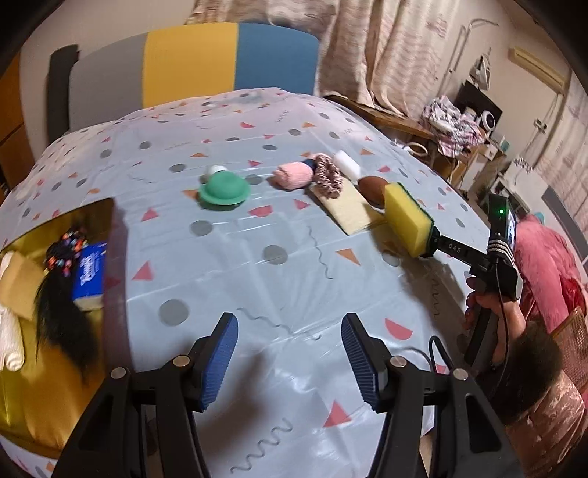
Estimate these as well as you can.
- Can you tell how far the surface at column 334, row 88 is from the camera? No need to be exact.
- The depth is 97cm.
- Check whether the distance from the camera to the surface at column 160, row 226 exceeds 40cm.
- No.
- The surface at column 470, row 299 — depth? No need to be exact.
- Approximately 22cm.
